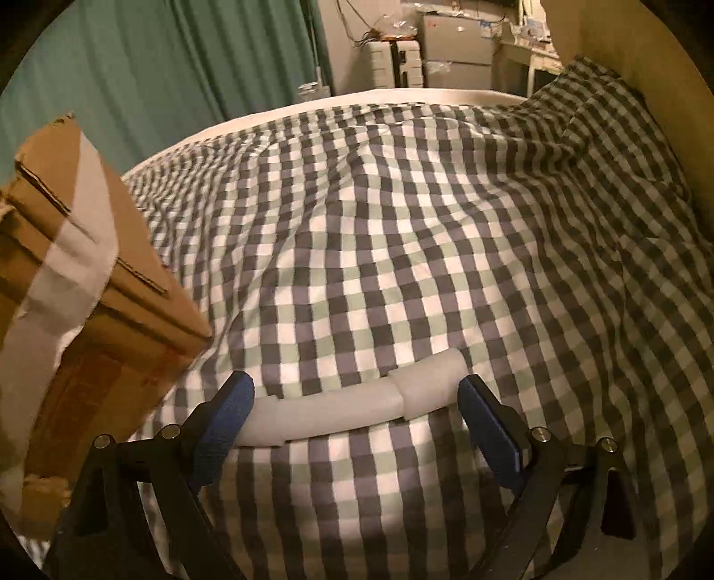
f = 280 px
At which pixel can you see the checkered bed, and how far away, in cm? (402, 223), 16.3 centimeters
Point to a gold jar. not found
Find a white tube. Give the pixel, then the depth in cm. (353, 399), 10.8 centimeters
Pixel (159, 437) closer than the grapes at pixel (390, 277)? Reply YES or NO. not visible
